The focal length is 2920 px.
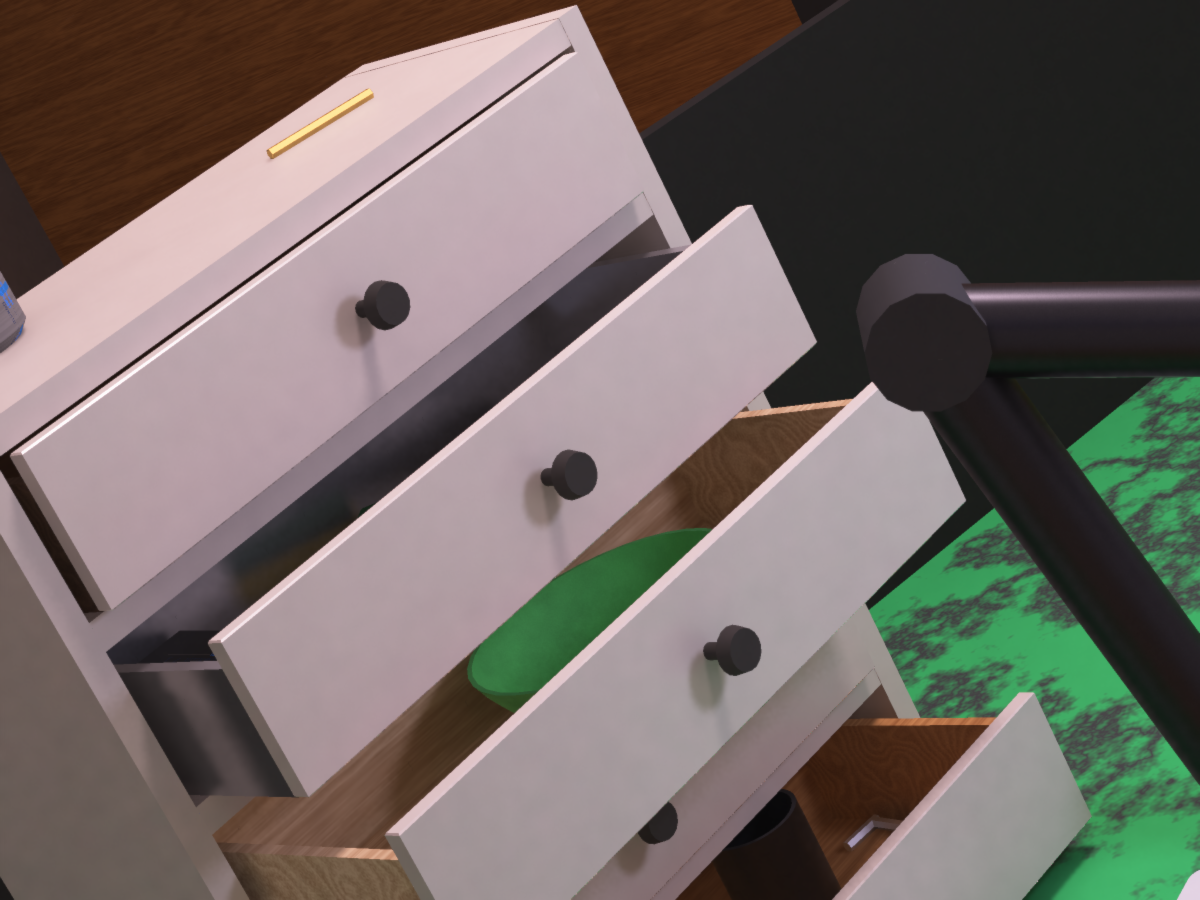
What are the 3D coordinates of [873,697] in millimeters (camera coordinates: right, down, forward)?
(180, 163, 1921)

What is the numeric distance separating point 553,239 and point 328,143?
146mm

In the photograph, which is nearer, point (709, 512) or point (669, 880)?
point (669, 880)

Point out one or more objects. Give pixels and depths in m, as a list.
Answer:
- mug (777, 857): 1.812 m

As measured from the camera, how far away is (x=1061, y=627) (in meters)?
2.139

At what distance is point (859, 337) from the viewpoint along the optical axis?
7.576 feet

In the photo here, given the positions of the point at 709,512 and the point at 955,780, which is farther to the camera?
the point at 709,512

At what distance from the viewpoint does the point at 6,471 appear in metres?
1.713

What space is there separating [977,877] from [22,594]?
0.614 m

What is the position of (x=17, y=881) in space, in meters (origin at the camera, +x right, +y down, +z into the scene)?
(-0.337, 0.250, 1.689)

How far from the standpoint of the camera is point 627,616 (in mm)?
1564

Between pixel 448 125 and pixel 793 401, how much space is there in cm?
64.5

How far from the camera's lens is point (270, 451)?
157.8 cm

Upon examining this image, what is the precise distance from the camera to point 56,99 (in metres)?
4.787

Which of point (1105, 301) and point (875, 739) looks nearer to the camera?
point (1105, 301)

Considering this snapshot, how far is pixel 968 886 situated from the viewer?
5.748 ft

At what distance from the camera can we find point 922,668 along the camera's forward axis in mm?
2183

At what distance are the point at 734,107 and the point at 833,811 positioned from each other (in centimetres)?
57.1
